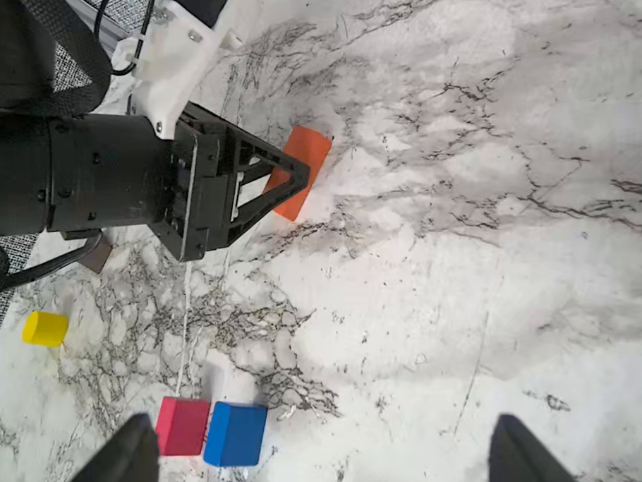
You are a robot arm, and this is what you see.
Packing a shelf left to right in the order shown in the photo, does the yellow-orange block @ (44,328) go in before or after the red block @ (181,425)?
Before.

First claim: the yellow-orange block @ (44,328) is nearer the camera than the blue block @ (238,420). Second claim: the blue block @ (238,420) is nearer the camera than the yellow-orange block @ (44,328). Which is false, the first claim or the second claim?
The first claim.

If the red block @ (181,425) is pushed straight away from the orange block @ (308,146), which way does the red block @ (181,425) slide in the image, right or left?
Left.

With +z pointing forward from the camera, does the yellow-orange block @ (44,328) have the lesser z coordinate compared with the blue block @ (238,420)?
No.

With sorted(objs, key=lambda o: -o.x), would the yellow-orange block @ (44,328) appear after or before a detection at the image's centre column?
After.

